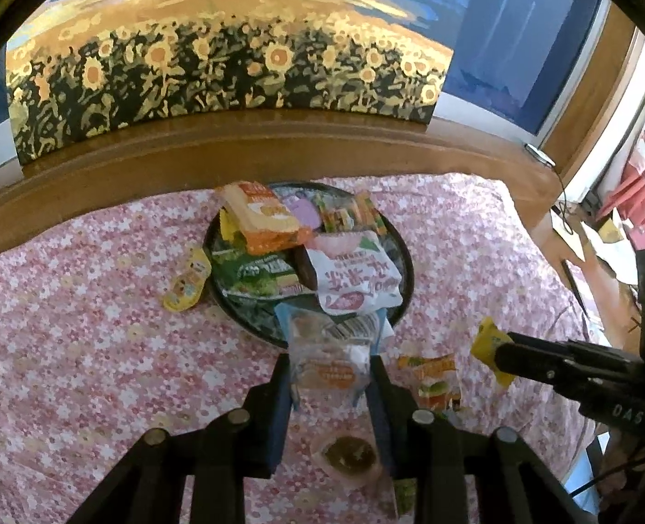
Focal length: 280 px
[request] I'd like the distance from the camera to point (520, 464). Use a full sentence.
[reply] The camera depth at point (520, 464) is 4.4 cm.
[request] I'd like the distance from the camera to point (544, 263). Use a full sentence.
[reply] The camera depth at point (544, 263) is 32.9 cm.
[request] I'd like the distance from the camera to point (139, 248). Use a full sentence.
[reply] The camera depth at point (139, 248) is 19.8 cm.
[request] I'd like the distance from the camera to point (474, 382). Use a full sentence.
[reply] The camera depth at point (474, 382) is 19.4 cm.
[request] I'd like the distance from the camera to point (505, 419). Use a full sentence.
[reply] The camera depth at point (505, 419) is 17.3 cm.
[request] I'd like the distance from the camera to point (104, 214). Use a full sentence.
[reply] The camera depth at point (104, 214) is 19.3 cm.
